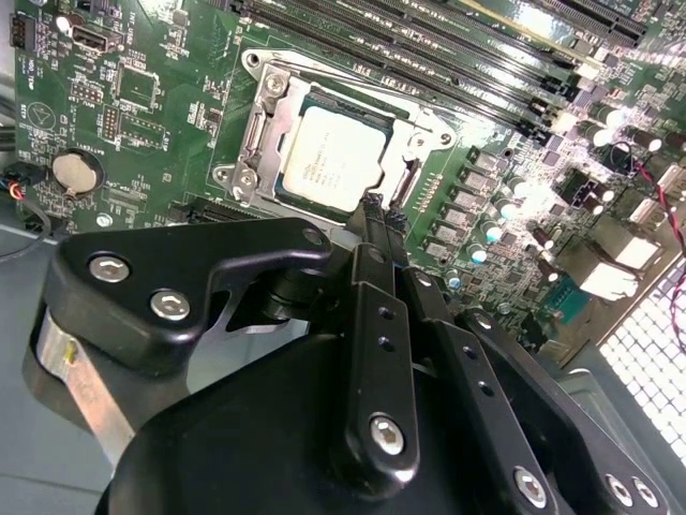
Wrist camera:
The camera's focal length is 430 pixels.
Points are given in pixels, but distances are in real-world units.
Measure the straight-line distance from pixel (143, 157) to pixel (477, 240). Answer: Estimated: 17.6 cm.
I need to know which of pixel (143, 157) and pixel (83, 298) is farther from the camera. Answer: Pixel (143, 157) is deeper.
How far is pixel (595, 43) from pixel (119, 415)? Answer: Estimated: 21.6 cm.
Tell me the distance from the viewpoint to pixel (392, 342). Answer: Maybe 8.4 cm.
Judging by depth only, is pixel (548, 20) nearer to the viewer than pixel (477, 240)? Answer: yep
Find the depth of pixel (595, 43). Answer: Looks like 18.0 cm.
